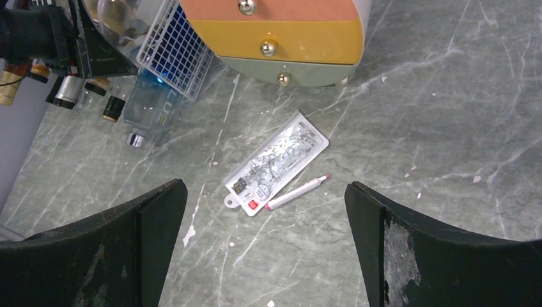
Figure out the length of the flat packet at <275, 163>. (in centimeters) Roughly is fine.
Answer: Roughly 19 cm at its longest.
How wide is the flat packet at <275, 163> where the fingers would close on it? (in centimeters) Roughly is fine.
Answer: About 8 cm, judging by the image.
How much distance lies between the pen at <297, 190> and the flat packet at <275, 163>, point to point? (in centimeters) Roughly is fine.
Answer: About 6 cm.
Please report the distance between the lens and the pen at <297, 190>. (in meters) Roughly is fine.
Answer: The depth is 0.43 m.
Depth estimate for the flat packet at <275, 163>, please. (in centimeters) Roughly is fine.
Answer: Roughly 46 cm from the viewpoint.
